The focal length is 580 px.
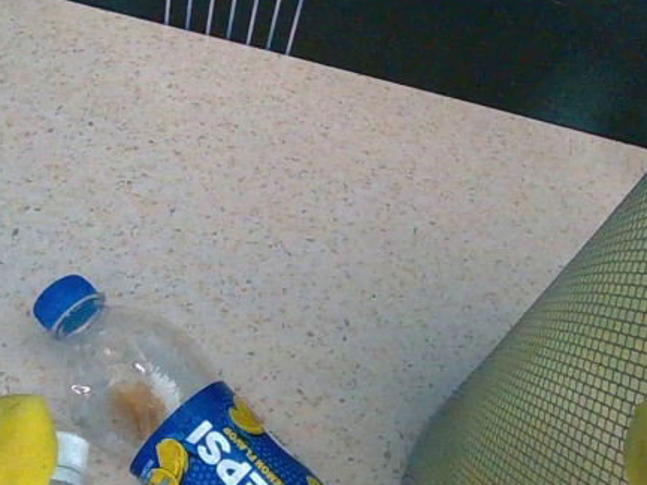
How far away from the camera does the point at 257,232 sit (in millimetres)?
401

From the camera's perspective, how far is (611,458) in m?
0.161

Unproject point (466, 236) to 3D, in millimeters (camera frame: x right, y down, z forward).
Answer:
(111, -5, 451)

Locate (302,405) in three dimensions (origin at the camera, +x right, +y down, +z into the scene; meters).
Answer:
(-0.012, 0.093, 0.337)

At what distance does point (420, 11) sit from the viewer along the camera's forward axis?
0.489 meters

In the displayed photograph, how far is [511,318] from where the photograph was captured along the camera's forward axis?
416mm

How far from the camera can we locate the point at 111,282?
0.350 metres

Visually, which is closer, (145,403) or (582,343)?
(582,343)

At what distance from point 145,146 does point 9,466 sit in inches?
14.13

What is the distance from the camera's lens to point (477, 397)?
261mm

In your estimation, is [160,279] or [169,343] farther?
[160,279]

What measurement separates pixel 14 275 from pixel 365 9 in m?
0.343

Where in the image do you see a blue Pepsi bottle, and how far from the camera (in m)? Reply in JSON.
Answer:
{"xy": [226, 470], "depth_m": 0.250}

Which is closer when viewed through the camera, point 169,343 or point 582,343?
point 582,343

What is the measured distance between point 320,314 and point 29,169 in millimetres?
214

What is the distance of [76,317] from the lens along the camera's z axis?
0.963 feet

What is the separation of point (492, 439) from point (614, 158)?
0.438 meters

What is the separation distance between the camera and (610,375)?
166mm
